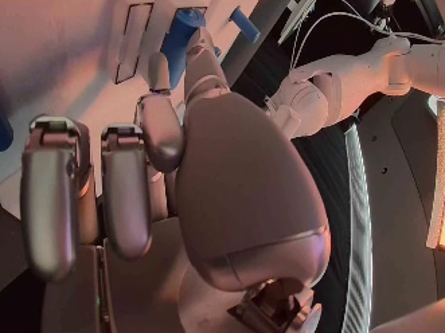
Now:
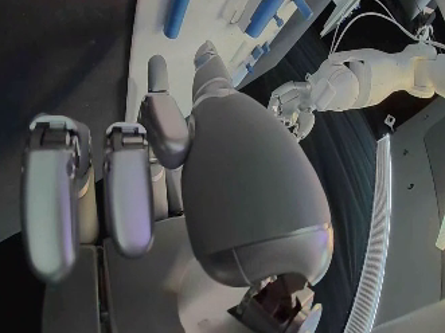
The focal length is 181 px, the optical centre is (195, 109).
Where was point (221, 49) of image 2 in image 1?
[135, 106]
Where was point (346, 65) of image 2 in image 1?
[310, 81]
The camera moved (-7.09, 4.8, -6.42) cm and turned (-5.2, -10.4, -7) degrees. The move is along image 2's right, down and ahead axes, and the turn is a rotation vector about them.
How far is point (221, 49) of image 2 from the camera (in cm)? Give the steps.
Match in image 1: (135, 106)
Lens distortion: too large to triangulate
Depth: about 27.6 cm
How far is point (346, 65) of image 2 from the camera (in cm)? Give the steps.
Match in image 1: (310, 81)
Lens distortion: too large to triangulate
Depth: about 33.3 cm
